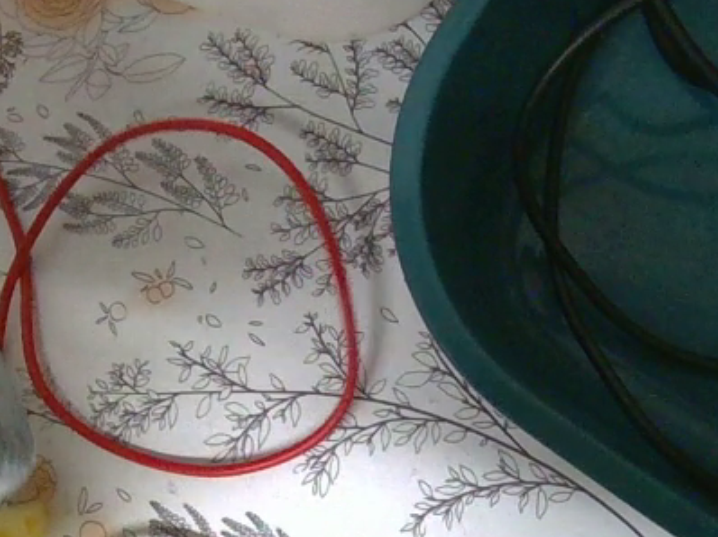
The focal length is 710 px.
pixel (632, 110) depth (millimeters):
175
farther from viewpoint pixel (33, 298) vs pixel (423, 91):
pixel (33, 298)
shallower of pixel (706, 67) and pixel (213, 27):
pixel (706, 67)
